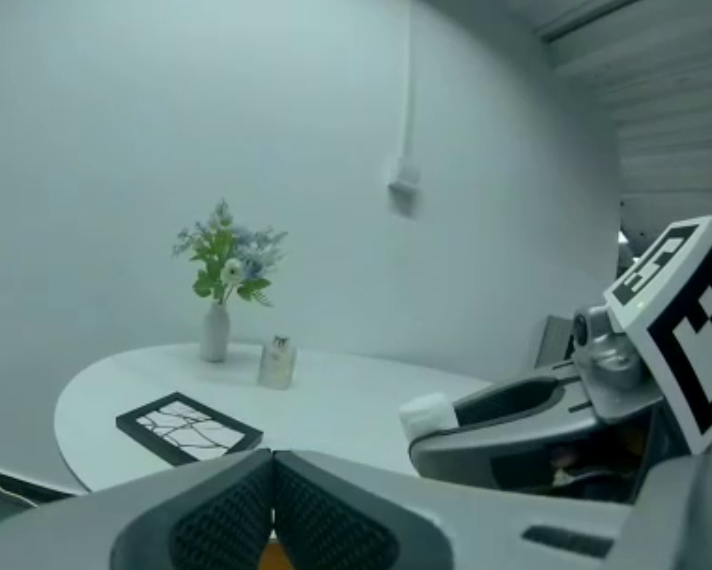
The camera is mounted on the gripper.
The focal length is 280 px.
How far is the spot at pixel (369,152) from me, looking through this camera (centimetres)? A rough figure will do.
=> 88 cm
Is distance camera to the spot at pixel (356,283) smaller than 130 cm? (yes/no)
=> Yes
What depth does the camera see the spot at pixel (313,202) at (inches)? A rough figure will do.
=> 32 in
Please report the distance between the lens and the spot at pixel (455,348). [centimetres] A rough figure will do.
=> 110 cm
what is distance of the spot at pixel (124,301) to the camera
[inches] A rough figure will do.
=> 23 in
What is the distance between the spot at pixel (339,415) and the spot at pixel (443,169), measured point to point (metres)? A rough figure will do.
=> 0.91 m
